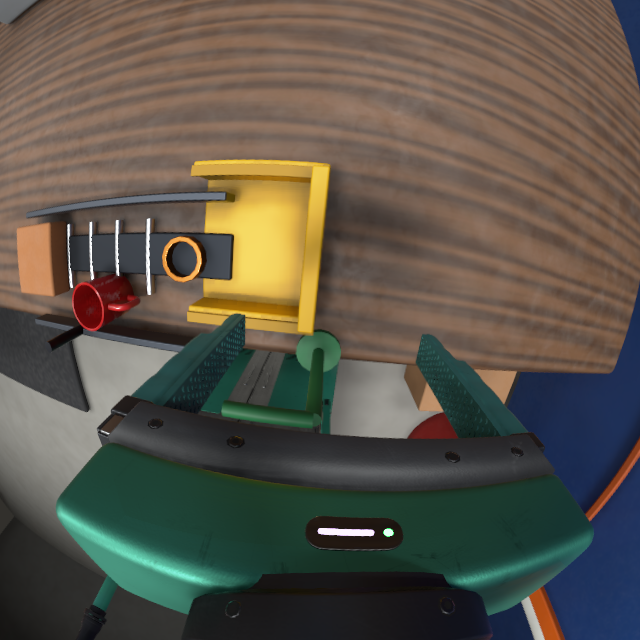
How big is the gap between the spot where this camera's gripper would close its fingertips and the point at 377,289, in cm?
23.7

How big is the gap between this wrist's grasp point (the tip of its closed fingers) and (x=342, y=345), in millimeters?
249

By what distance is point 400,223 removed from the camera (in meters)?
0.392

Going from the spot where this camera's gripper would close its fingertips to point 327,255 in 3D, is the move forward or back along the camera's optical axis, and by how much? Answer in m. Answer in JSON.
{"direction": "forward", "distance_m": 0.203}

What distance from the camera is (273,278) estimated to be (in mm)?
415

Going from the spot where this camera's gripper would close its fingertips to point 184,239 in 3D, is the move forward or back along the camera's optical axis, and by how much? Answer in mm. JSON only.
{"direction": "forward", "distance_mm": 165}

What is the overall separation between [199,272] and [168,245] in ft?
0.212

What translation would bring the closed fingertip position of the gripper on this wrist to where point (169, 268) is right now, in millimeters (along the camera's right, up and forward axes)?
(-235, 91, 181)

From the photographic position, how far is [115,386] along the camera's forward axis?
1.521 metres

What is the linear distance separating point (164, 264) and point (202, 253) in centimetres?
6.5

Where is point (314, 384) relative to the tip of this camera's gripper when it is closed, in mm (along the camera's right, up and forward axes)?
(-16, -63, 131)

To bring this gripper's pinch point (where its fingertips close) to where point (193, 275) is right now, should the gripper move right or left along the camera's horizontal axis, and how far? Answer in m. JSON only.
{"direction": "left", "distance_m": 0.193}

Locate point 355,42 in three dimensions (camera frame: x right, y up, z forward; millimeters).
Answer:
(55, 430, 298)

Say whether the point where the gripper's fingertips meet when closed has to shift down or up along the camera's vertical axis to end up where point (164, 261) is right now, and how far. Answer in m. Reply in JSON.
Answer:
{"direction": "up", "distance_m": 0.102}

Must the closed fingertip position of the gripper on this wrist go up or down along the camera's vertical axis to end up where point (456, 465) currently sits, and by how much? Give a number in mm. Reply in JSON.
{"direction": "down", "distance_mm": 25}

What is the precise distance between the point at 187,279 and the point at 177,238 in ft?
0.205

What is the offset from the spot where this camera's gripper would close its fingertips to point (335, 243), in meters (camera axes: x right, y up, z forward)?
(0.013, 0.124, 0.197)

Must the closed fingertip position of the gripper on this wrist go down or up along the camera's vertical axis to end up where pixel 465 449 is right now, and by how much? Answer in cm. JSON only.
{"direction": "down", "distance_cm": 2.3}

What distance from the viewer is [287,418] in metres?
0.278

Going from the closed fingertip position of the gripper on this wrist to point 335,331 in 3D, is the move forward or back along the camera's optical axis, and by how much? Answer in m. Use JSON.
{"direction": "forward", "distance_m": 0.239}
